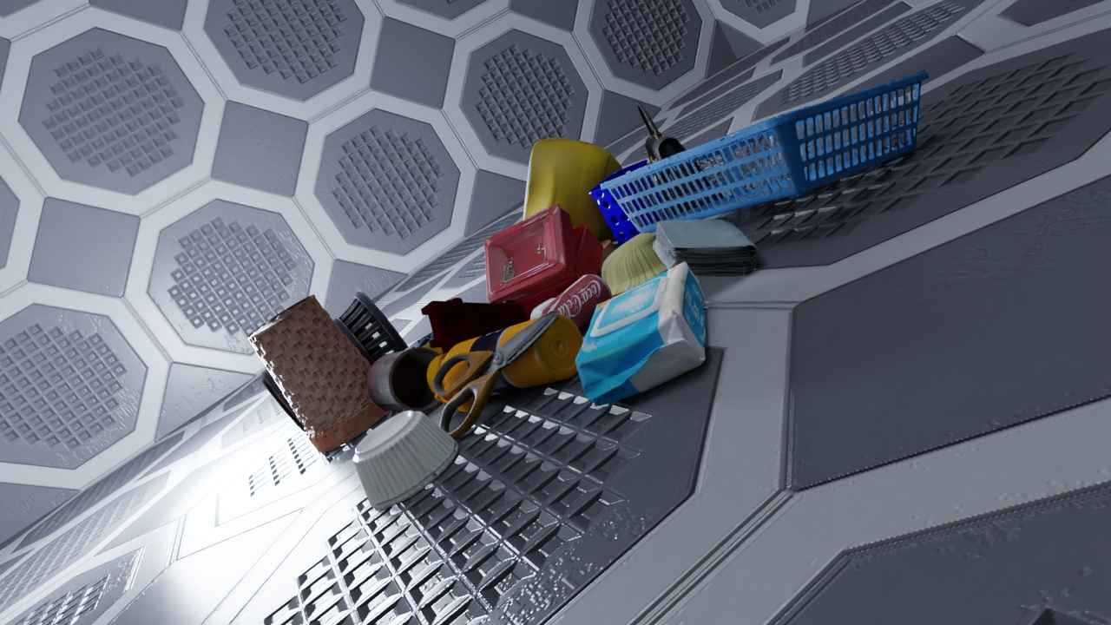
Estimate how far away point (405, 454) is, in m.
0.85
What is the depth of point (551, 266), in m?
1.18
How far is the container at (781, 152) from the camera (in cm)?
101.6
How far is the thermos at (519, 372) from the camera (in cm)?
96.2
